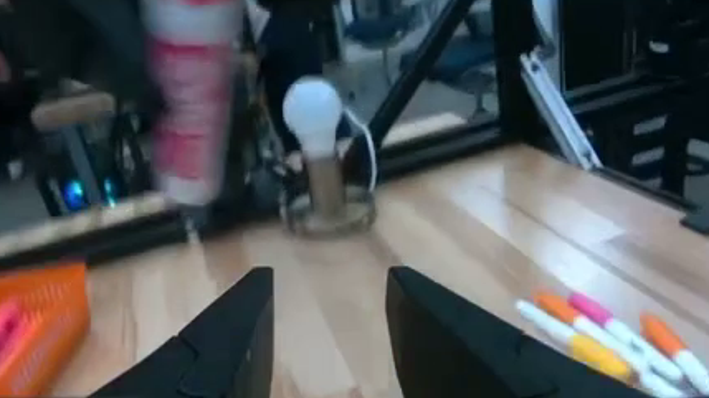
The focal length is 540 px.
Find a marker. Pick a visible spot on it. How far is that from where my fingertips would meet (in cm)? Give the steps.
Where the fingertips would meet: at (335, 295), depth ≈ 11.0 cm
Marker: at (585, 304), depth ≈ 36.0 cm
Ahead = object depth - fingertip depth = 36.0 - 11.0 = 25.0 cm
Right of the fingertips ≈ 19.3 cm
Down from the fingertips ≈ 5.1 cm
Total distance = √(ahead² + right² + down²) = √(25.0² + 19.3² + 5.1²) = 32.0 cm
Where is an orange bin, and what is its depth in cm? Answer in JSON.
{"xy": [45, 289], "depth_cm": 48.8}
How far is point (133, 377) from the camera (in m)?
0.063
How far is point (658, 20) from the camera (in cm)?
69.3
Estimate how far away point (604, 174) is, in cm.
54.4
